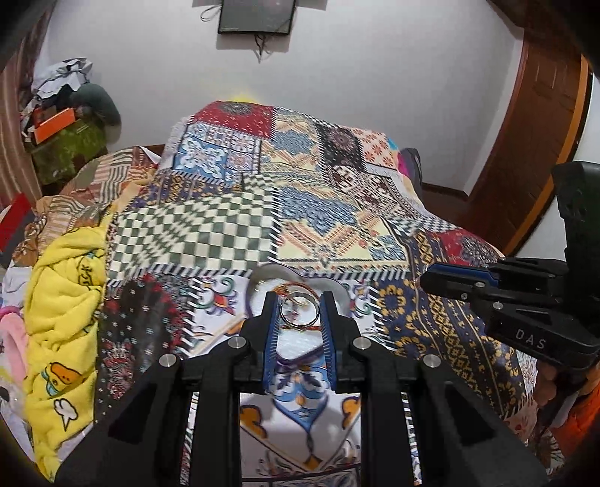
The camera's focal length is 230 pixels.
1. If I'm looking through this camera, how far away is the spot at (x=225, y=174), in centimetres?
Maybe 49.9 centimetres.
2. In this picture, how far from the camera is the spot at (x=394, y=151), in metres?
0.736 metres, roughly.
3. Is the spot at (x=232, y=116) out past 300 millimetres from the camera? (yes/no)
Yes
